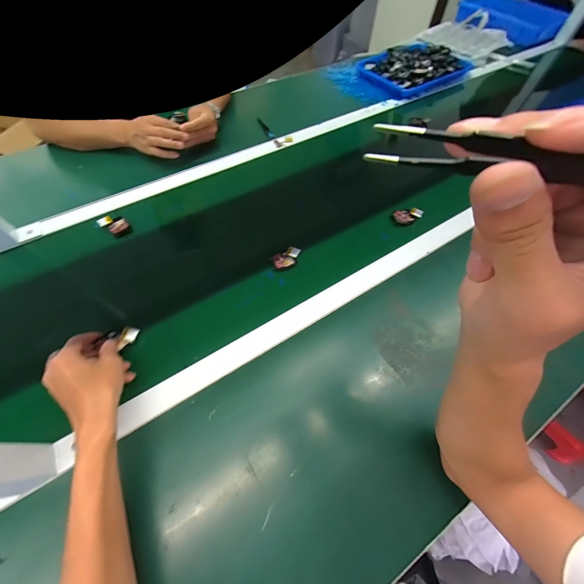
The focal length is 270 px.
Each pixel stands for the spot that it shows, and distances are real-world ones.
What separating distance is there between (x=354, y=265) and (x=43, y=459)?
0.49 meters

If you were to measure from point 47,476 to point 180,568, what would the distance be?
19.5 cm

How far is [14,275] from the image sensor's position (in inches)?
22.01

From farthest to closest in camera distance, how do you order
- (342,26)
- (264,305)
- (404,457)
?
1. (342,26)
2. (264,305)
3. (404,457)

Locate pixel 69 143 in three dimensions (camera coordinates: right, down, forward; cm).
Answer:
(-55.3, -36.9, 66.2)

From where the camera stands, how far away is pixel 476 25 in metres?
1.05

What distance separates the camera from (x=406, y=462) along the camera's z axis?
34.9cm

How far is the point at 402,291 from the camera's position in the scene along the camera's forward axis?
0.42 m

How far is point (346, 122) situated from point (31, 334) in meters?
0.97

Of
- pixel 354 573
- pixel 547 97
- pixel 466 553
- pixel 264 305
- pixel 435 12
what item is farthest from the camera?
pixel 435 12

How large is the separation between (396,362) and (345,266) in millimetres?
174

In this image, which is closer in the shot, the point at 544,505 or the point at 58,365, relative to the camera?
the point at 544,505

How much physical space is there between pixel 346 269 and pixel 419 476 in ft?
0.99

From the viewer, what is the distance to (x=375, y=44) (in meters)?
1.90

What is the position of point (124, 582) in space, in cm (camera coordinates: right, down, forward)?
(-16.0, 27.7, 25.5)

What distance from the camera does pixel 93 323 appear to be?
2.358ft

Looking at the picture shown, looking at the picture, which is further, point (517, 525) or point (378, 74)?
point (378, 74)

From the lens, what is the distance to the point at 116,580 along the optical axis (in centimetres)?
24.9

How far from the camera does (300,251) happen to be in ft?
1.64

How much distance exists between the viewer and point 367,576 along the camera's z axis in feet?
0.97

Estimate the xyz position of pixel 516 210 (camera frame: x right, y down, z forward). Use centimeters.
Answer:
(7.9, -2.9, 9.4)

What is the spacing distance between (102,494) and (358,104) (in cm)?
103.6

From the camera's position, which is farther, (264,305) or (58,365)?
(264,305)
